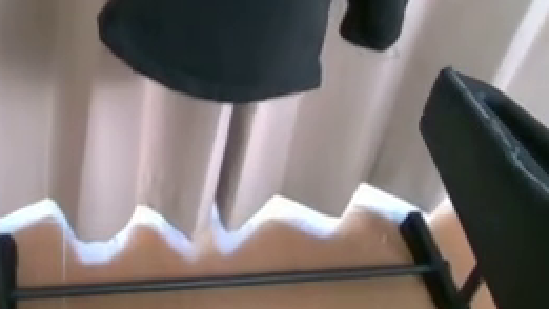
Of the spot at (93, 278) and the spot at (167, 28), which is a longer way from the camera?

The spot at (93, 278)

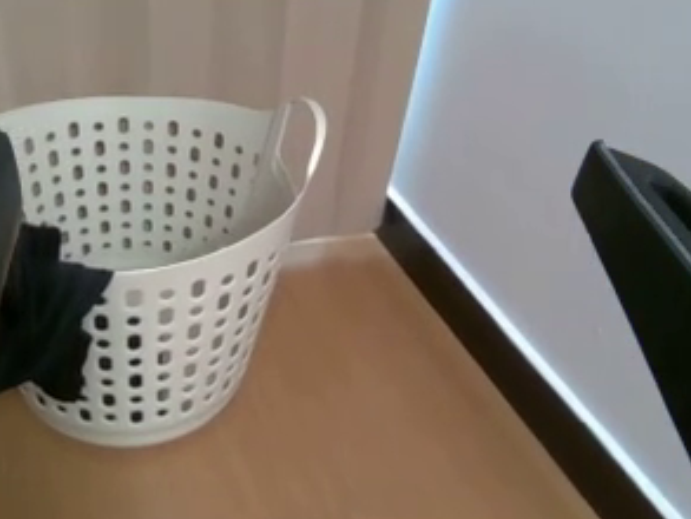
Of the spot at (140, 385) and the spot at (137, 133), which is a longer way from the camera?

The spot at (137, 133)

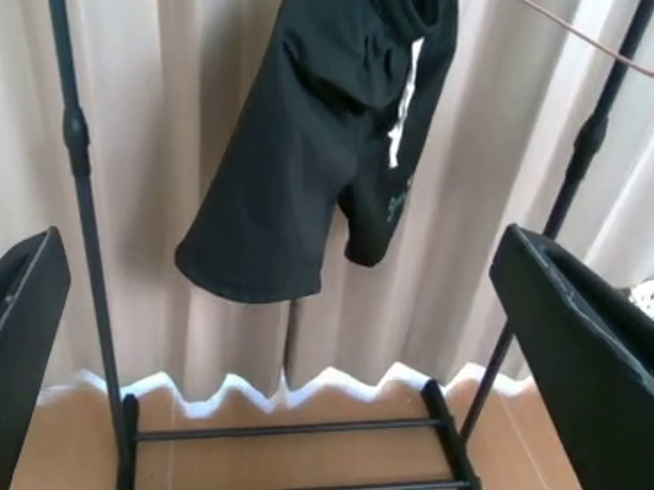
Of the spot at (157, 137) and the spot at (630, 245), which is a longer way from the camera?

The spot at (630, 245)

